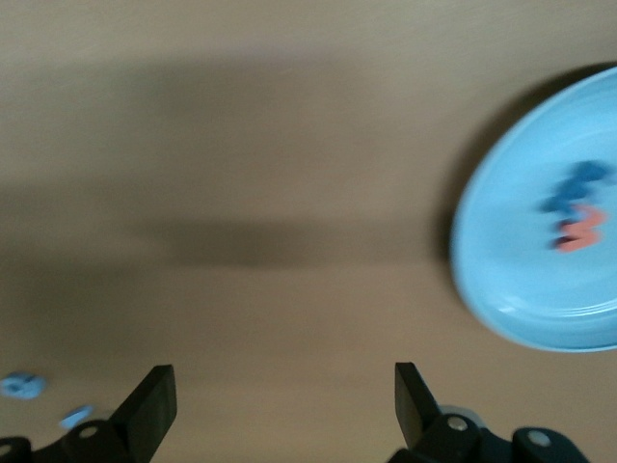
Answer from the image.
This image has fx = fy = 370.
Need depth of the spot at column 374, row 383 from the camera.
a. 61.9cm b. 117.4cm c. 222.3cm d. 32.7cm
d

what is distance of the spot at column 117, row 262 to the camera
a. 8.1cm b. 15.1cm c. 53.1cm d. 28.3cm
d

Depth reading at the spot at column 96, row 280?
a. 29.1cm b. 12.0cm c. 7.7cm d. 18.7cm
a

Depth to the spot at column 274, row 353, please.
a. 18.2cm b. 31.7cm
b

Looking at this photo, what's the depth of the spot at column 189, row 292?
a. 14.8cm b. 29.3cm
b

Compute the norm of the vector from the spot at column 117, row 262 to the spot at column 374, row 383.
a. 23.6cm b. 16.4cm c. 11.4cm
a

